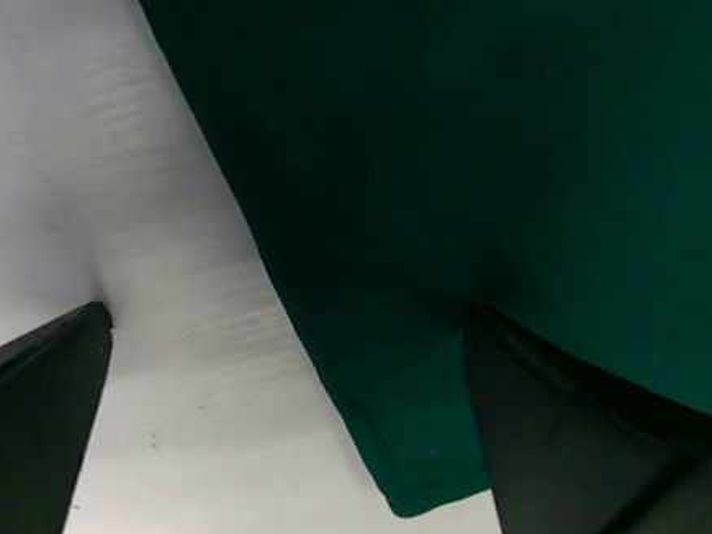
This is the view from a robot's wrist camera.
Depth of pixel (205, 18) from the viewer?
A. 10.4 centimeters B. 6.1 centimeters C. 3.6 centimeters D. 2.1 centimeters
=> A
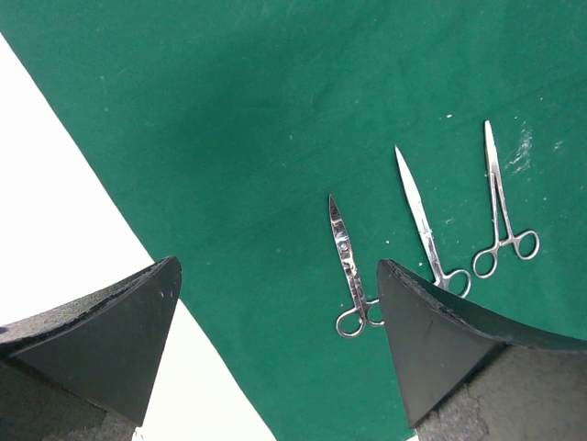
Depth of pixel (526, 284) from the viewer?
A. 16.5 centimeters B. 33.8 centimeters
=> B
